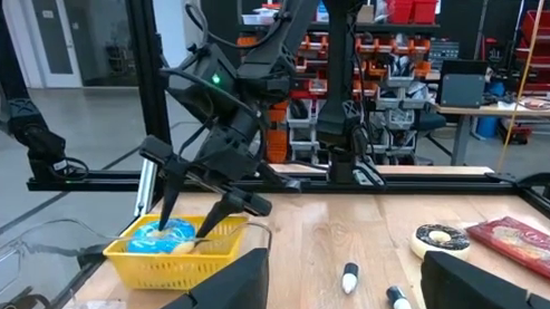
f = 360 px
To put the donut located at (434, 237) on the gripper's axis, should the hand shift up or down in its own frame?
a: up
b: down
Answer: b
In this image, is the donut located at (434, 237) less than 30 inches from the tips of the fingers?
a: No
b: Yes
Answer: b
